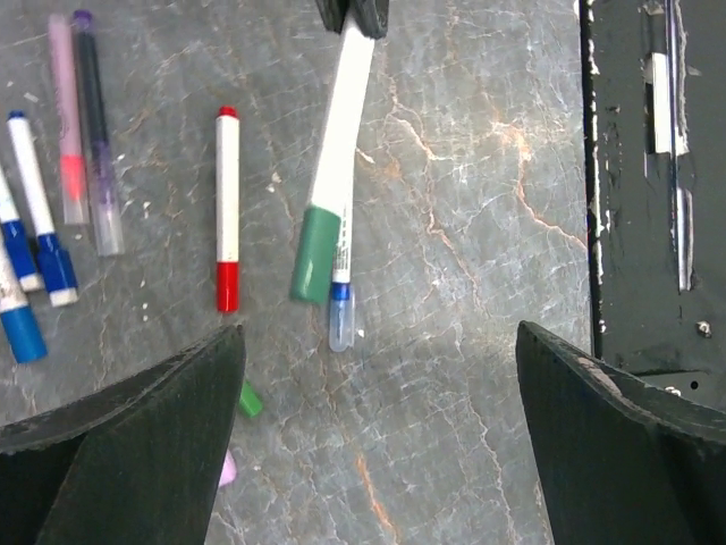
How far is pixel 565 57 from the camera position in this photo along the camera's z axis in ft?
1.075

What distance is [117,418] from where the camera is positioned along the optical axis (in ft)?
0.273

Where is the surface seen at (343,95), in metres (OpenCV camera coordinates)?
(-0.006, -0.059, 0.165)

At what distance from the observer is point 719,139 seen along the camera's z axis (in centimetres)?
33.8

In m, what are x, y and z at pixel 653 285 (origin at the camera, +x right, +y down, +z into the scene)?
(0.205, 0.009, 0.335)

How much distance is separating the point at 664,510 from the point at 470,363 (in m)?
0.259

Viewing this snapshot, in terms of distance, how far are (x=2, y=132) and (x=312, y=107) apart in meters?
0.179

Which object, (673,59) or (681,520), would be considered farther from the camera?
(673,59)

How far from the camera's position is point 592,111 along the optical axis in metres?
0.330

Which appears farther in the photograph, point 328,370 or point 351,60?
point 328,370

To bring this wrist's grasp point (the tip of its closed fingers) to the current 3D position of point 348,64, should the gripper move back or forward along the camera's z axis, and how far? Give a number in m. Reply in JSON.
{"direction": "forward", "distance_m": 0.019}

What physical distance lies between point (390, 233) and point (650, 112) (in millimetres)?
205

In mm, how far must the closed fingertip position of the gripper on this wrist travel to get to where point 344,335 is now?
159

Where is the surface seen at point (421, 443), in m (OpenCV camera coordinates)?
(0.039, 0.113, 0.321)

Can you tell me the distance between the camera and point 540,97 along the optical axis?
0.326 meters

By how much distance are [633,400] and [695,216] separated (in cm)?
32.1

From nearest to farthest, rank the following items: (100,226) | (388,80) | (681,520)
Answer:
(681,520), (100,226), (388,80)

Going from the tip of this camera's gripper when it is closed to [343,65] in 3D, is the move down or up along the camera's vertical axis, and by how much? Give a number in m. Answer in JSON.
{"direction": "up", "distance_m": 0.090}

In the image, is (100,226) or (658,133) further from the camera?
(658,133)

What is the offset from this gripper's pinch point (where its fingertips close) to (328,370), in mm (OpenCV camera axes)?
(-27, 43, 164)

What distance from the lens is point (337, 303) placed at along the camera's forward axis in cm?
30.4

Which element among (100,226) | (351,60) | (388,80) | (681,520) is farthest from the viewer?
(388,80)

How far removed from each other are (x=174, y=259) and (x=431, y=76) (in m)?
0.200

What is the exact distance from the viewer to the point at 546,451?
0.120 meters

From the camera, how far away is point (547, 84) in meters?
0.326

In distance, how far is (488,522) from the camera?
0.327 meters

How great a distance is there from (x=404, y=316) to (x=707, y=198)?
0.771 ft
